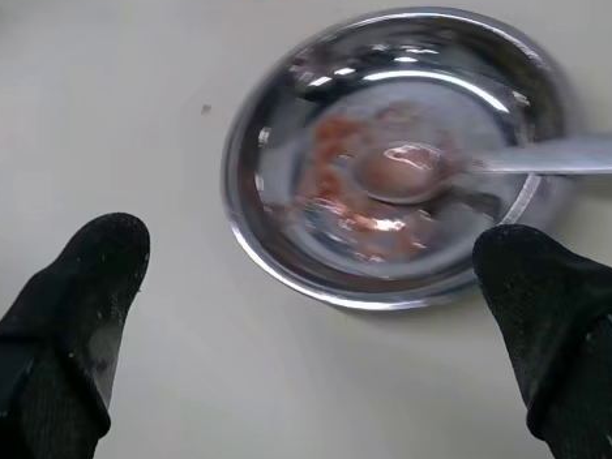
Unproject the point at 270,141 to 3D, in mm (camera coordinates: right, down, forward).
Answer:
(-17, -42, 246)

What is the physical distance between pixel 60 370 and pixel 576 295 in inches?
2.76

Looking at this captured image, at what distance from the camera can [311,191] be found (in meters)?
0.239

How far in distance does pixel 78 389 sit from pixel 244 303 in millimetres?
160

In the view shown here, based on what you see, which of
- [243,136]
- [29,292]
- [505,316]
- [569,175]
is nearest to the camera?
[29,292]

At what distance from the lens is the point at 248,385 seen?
0.692 ft

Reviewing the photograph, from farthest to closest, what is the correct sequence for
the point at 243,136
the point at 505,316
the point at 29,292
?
the point at 243,136 → the point at 505,316 → the point at 29,292

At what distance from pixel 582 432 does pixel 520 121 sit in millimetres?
165

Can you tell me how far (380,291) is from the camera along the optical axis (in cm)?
20.0

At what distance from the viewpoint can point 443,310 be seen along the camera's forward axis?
0.670 feet

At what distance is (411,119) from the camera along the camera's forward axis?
0.794 feet

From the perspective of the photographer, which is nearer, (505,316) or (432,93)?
(505,316)

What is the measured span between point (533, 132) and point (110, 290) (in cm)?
18.2

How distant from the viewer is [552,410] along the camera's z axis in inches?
3.19

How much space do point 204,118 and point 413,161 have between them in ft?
0.390

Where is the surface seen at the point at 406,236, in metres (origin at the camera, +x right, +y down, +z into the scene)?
(0.041, 0.003, 0.217)

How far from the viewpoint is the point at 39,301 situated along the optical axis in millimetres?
68

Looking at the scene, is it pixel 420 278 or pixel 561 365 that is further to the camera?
pixel 420 278

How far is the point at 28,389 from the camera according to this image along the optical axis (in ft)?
0.192

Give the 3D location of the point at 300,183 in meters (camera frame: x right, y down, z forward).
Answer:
(-0.003, -0.022, 0.241)

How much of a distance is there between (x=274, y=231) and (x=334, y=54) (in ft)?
0.306

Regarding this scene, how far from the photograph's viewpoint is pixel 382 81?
0.824 feet

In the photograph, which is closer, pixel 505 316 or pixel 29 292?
pixel 29 292
